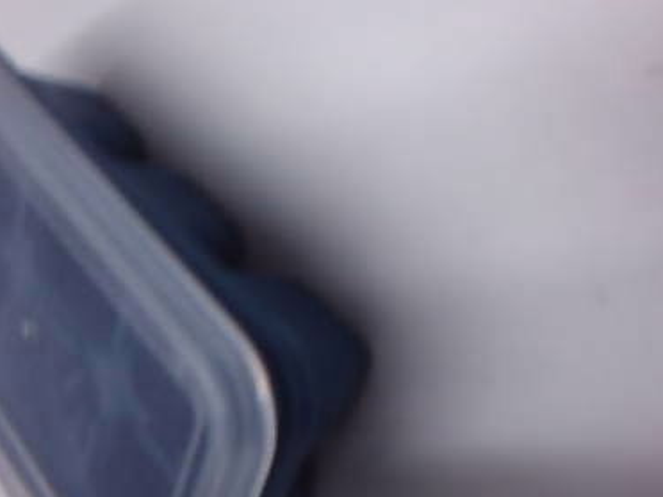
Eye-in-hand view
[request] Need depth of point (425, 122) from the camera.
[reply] roughly 12.5 cm
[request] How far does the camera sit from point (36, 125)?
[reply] roughly 14.1 cm
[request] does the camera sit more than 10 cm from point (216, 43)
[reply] yes
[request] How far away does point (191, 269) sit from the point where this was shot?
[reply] roughly 12.0 cm
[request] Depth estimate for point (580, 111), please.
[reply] roughly 10.8 cm
